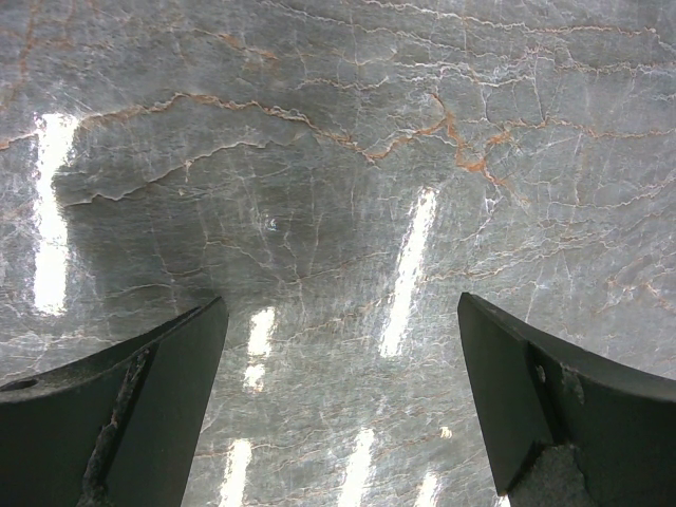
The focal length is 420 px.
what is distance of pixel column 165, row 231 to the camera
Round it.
approximately 14 centimeters
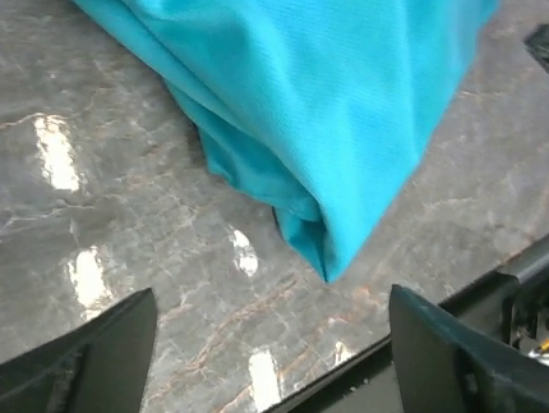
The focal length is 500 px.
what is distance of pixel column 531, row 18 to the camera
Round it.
approximately 37 centimeters
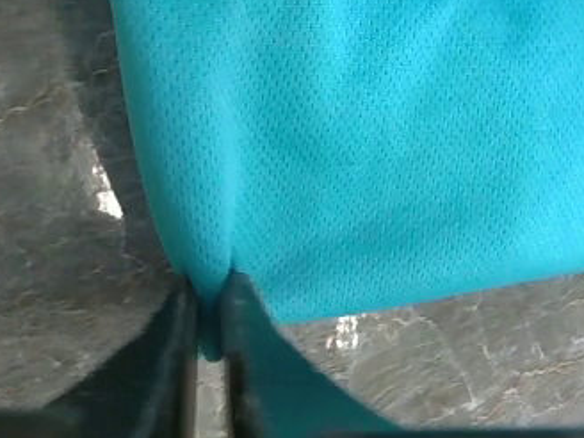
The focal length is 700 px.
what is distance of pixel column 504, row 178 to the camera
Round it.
approximately 18 centimeters
